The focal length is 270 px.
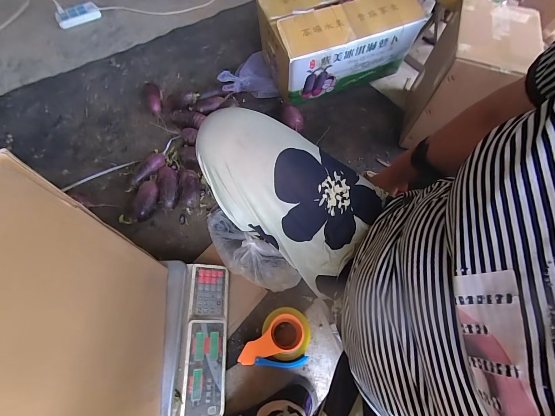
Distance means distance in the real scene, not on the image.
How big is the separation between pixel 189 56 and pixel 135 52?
0.225 metres

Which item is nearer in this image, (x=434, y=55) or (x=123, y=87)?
(x=434, y=55)

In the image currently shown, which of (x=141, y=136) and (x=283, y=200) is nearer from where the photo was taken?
(x=283, y=200)

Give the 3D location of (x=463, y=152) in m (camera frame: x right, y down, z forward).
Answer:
(0.278, -0.083, 0.407)

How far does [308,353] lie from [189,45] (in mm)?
1189

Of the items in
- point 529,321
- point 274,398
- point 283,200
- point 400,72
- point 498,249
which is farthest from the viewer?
point 400,72

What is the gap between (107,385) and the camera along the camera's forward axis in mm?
382

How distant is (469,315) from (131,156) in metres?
0.967

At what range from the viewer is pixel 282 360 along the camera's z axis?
23.98 inches

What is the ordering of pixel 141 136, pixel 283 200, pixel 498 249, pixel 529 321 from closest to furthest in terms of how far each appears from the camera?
1. pixel 529 321
2. pixel 498 249
3. pixel 283 200
4. pixel 141 136

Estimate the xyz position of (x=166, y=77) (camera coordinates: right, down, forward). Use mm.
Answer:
(-430, -505, 1054)

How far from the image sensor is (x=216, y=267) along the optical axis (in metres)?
0.701

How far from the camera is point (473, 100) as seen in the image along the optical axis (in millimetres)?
684

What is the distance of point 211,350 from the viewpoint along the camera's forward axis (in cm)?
61.6

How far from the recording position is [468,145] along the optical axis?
396 millimetres

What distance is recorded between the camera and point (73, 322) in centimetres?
32.4

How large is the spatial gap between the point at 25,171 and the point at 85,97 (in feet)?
2.952

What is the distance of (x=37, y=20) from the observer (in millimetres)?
1092

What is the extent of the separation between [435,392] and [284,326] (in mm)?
479

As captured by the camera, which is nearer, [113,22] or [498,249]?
[498,249]

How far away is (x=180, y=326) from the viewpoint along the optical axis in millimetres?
601

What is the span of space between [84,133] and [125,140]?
13.7 centimetres

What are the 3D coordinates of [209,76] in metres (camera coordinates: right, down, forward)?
(-0.267, -0.518, 1.073)
